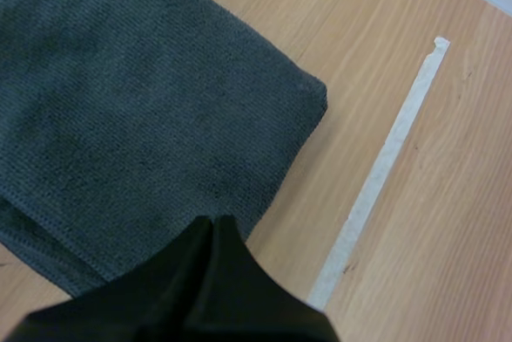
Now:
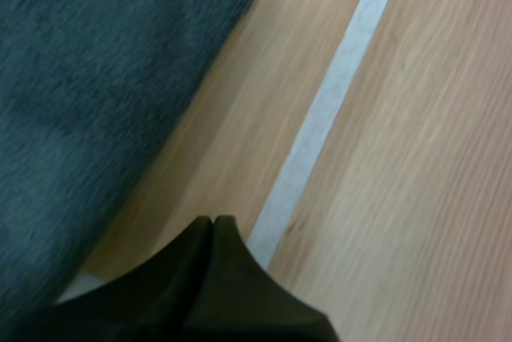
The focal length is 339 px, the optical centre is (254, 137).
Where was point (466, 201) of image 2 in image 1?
[462, 262]
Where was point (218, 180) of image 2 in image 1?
[302, 232]
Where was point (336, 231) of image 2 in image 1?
[375, 274]
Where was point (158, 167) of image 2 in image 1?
[264, 220]
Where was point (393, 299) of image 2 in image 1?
[411, 325]
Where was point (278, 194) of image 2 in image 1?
[339, 245]
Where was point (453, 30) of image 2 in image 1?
[455, 144]
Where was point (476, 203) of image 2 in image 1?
[469, 264]
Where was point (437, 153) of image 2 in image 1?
[443, 227]
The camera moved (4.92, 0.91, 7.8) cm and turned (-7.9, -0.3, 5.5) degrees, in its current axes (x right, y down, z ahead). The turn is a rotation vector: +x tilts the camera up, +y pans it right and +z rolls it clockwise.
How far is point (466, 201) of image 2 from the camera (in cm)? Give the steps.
Match in image 1: (462, 262)
Lens distortion: small
With the camera's turn undone = (462, 262) rotated by (7.9, 0.3, -5.5) degrees = (465, 192)
Shift in y = 192 - 201 = -9 px, too small to triangulate
Estimated depth ≈ 14.8 cm
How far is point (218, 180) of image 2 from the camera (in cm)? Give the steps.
Match in image 1: (302, 232)
Lens distortion: small
With the camera's turn undone = (302, 232) rotated by (7.9, 0.3, -5.5) degrees = (309, 178)
Shift in x = 309 - 218 = 91 px
Pixels from centre = 309 - 254 = 55 px
Depth = (focal length * move right - pixels from centre * move ahead) / shift = (339 * 4.92 - 55 * 7.8) / 91 = (1667.88 - 429) / 91 = 1238.88 / 91 = 13.6 cm
